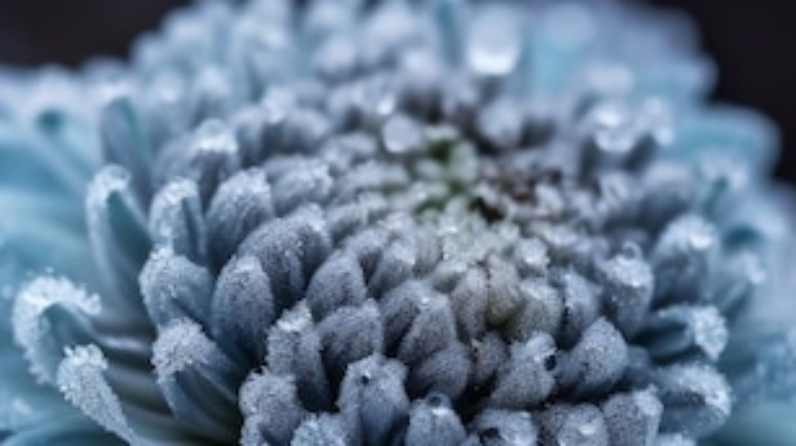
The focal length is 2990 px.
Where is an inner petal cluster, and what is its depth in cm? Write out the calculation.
Pixel: (439, 304)
Opposite edges: (143, 283), (724, 325)
Span in the image = √((724 - 143)² + (325 - 283)²) = 583 px
Physical span ≈ 3.5 cm
Distance = focal length · physical span / span in the image = 2990 · 3.5 / 583 = 18.0 cm
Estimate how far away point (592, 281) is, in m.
0.18
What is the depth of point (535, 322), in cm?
17.9
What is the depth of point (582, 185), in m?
0.19
